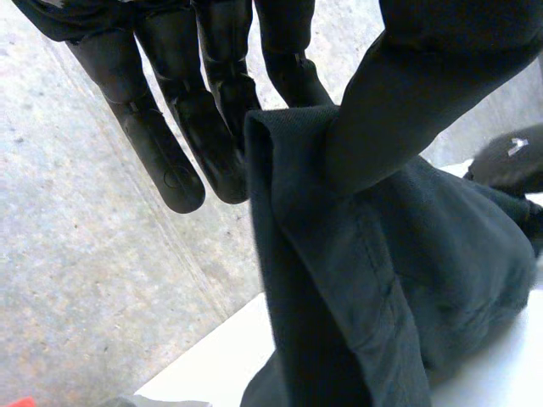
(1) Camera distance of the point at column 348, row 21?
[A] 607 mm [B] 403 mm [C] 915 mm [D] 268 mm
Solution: C
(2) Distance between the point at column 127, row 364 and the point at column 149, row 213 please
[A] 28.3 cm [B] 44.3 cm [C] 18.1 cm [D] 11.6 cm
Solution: A
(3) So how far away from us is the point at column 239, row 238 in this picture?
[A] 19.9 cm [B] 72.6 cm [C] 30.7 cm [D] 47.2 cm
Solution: B
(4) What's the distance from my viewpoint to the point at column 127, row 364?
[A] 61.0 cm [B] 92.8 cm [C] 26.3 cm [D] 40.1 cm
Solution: A
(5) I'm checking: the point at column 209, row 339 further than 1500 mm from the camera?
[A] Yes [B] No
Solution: B
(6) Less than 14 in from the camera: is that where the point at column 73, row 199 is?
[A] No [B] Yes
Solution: A
